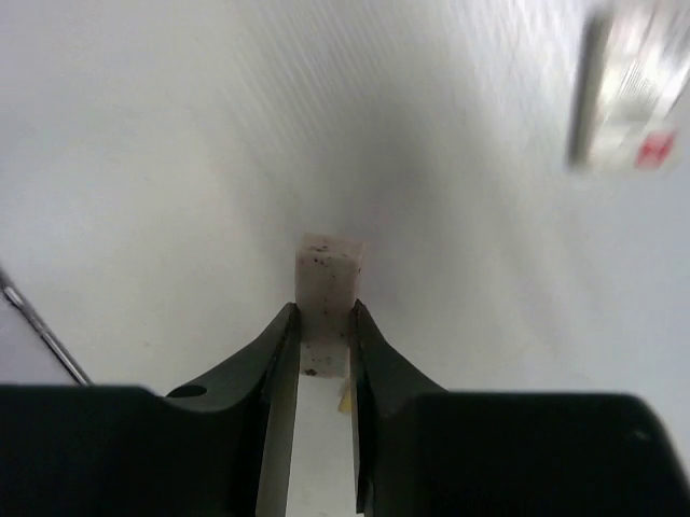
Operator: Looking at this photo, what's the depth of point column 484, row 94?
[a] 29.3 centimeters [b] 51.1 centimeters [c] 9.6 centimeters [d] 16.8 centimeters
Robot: d
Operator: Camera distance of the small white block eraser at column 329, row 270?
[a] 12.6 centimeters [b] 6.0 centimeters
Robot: a
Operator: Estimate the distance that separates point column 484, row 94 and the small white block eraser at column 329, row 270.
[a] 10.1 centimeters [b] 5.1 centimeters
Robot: a
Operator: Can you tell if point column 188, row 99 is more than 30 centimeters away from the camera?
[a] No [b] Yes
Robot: a
